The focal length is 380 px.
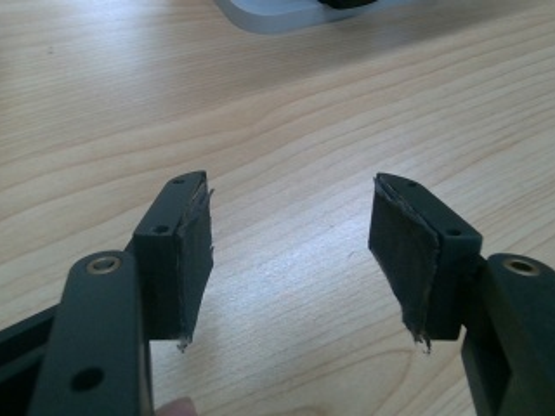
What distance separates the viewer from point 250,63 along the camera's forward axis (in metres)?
0.211

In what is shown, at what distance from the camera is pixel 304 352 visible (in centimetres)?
13.4

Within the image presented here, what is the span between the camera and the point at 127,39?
0.207 meters

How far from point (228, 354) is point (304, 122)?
4.66 inches

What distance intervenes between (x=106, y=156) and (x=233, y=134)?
2.30 inches

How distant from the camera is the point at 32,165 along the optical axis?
0.157m

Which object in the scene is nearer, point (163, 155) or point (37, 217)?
point (37, 217)

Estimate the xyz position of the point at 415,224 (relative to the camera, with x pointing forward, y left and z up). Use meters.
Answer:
(0.086, -0.031, -0.004)

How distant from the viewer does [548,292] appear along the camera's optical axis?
66 mm

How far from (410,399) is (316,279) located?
0.171 feet

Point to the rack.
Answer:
(290, 14)

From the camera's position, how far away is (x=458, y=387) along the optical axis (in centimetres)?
13.6

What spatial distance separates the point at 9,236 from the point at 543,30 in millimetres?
355

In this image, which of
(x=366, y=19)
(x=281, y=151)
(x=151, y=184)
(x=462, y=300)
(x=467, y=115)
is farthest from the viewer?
(x=366, y=19)

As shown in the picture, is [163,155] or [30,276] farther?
[163,155]

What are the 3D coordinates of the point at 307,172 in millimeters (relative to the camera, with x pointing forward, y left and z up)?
(177, -14, 17)

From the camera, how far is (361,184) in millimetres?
177

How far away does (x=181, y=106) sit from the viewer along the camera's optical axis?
0.187 meters
